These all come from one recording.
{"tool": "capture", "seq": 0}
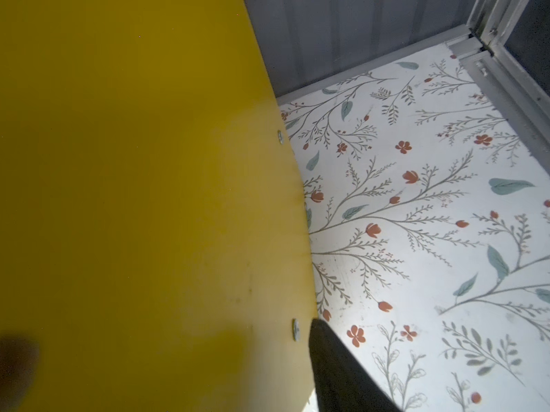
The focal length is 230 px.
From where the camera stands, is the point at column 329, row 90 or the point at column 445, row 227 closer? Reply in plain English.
The point at column 445, row 227 is nearer the lens.
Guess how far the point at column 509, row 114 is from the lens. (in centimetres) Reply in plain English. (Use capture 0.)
About 29.5 cm.
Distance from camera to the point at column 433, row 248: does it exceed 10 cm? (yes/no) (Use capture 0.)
Yes
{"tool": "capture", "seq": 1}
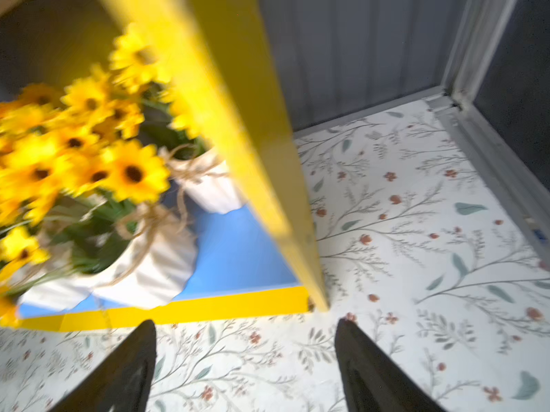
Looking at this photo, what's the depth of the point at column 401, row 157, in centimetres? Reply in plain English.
Around 40.1 cm.
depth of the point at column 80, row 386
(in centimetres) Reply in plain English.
The camera is 5.7 cm from the point at column 80, row 386.
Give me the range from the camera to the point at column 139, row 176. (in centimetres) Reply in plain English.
Somewhere near 14.2 cm.
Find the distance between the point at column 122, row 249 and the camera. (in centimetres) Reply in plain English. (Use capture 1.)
It's roughly 17.8 cm from the lens.
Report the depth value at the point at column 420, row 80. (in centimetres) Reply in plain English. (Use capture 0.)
It's roughly 33.7 cm from the lens.
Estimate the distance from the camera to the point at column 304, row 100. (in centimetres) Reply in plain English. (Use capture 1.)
Somewhere near 44.9 cm.
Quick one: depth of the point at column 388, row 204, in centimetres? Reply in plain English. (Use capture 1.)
I'd say 36.9 cm.
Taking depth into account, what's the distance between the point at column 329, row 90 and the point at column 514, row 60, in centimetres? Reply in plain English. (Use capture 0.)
22.9 cm
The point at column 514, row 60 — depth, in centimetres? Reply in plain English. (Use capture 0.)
Around 33.7 cm.
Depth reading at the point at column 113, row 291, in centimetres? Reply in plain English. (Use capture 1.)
The point at column 113, row 291 sits about 17.4 cm away.
